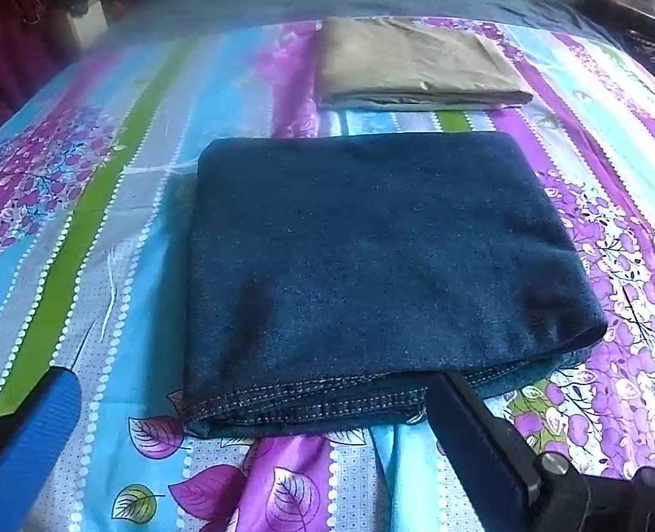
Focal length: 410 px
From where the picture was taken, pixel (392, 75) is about 54.3 centimeters away.
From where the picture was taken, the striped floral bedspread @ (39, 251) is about 37.9 centimeters away.
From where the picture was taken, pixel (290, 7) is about 88.2 centimeters away.
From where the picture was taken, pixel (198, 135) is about 51.3 centimeters away.
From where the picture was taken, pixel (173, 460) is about 24.8 centimeters away.
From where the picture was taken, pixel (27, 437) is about 6.9 centimeters away.
